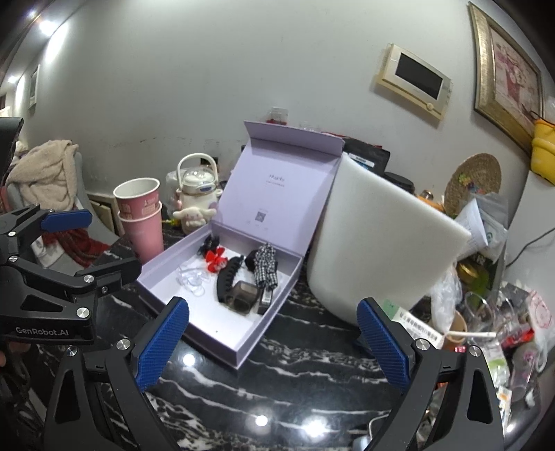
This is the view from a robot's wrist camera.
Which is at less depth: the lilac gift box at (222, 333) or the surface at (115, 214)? the lilac gift box at (222, 333)
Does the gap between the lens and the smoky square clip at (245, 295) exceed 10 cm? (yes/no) yes
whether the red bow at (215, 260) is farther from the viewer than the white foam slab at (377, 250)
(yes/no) yes
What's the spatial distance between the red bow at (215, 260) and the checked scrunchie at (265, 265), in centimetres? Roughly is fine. about 10 cm
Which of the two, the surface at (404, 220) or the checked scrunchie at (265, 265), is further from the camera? the checked scrunchie at (265, 265)
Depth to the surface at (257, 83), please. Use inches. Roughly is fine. about 20 in
